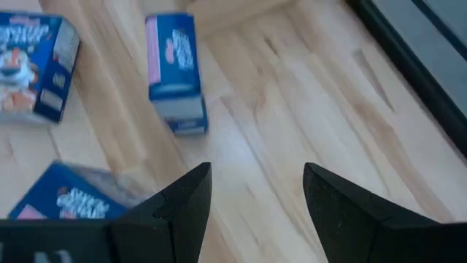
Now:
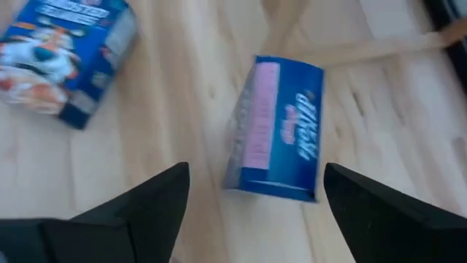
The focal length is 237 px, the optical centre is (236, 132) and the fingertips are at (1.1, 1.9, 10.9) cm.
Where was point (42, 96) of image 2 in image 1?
[17, 100]
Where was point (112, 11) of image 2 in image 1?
[51, 26]
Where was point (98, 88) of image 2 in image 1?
[59, 87]
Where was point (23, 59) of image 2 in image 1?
out of view
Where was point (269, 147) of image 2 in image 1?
[159, 67]
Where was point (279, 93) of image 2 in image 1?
[158, 35]
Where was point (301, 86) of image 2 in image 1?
[175, 26]
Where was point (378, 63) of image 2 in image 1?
[280, 10]
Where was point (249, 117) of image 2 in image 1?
[148, 57]
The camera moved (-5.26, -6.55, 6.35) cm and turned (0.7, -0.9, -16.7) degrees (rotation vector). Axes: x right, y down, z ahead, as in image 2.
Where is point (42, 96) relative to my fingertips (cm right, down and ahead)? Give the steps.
Same point in image 1: (17, 100)
Lens distortion: small
Corrected for the turn = (17, 100) rotated by (-0.7, 0.9, 16.7) degrees = (42, 43)
Shift in y = 43 - 96 = -53 px
Pixels from centre = 43 - 132 = -89 px
Depth = (focal length * move down - pixels from centre * move ahead) / shift = (237 * (-6.55) - (-89) * 6.35) / (-53) = (-1552.35 - (-565.15)) / (-53) = -987.2 / (-53) = 18.6 cm
Right of the camera: about -15.5 cm
Down from the camera: about -2.9 cm
Offset = (right, down, depth) - fingertips = (-15.5, -2.9, 18.6) - (1.1, 1.9, 10.9) = (-16.6, -4.8, 7.7) cm
Would closing now pinch that exact spot? no
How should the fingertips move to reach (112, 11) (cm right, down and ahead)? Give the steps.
Same point in image 1: (51, 26)
Lens distortion: small
Corrected for the turn = (51, 26) rotated by (-0.7, 0.9, 16.7) degrees = (95, -17)
Shift in y = -17 - 11 = -28 px
Pixels from centre = -17 - 132 = -149 px
Depth = (focal length * move down - pixels from centre * move ahead) / shift = (237 * (-6.55) - (-149) * 6.35) / (-28) = (-1552.35 - (-946.15)) / (-28) = -606.2 / (-28) = 21.7 cm
Right of the camera: about -11.7 cm
Down from the camera: about -11.3 cm
Offset = (right, down, depth) - fingertips = (-11.7, -11.3, 21.7) - (1.1, 1.9, 10.9) = (-12.8, -13.2, 10.8) cm
Would closing now pinch that exact spot? no
